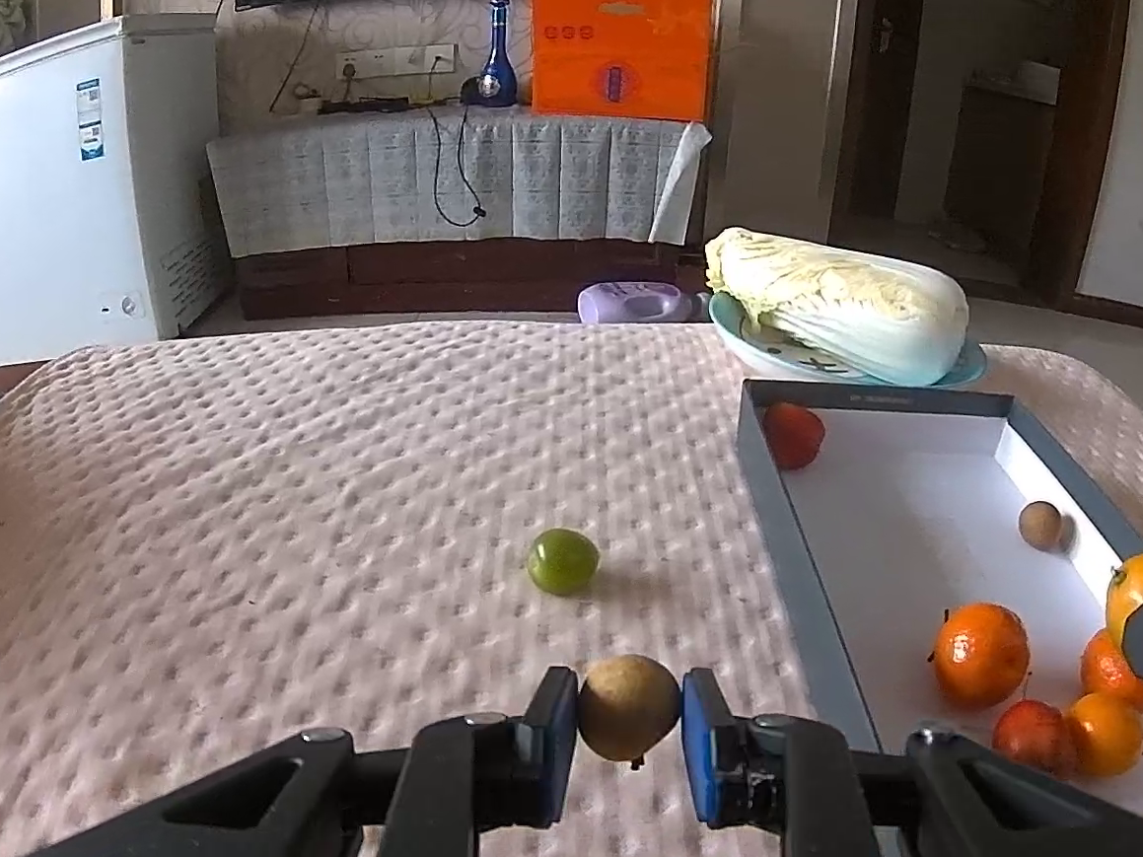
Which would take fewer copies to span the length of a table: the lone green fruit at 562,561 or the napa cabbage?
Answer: the napa cabbage
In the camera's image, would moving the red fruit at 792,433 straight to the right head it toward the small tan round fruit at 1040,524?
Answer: yes
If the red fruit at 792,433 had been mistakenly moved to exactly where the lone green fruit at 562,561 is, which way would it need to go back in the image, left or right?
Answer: right
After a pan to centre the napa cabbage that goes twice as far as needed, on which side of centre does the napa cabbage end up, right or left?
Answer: left
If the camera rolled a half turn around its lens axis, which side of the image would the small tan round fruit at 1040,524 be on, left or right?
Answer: left
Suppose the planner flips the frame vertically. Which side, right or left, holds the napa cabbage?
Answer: right
